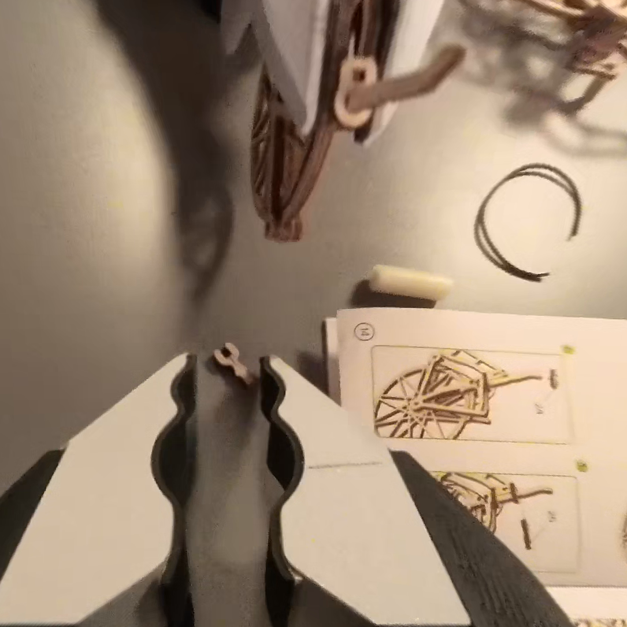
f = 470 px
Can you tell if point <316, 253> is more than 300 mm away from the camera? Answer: no
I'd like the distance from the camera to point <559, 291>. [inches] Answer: 8.0 in
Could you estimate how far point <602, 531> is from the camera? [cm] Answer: 15.6 cm
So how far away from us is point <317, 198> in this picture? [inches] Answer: 7.7 in
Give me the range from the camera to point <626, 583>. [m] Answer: 0.150 m
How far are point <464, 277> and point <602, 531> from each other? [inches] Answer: 3.9 in
